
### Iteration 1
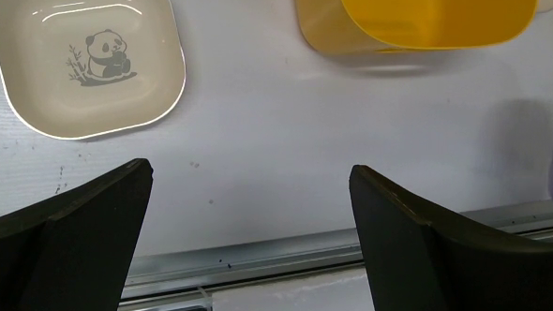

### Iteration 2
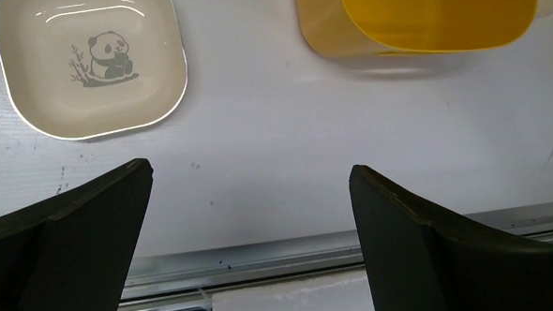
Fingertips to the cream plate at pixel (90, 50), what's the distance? From the end effector fingertips to the cream plate at pixel (90, 50) it is 25.8cm.
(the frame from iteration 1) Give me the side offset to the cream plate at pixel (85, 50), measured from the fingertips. To be in line with the cream plate at pixel (85, 50), the fingertips should slide 15.8cm left.
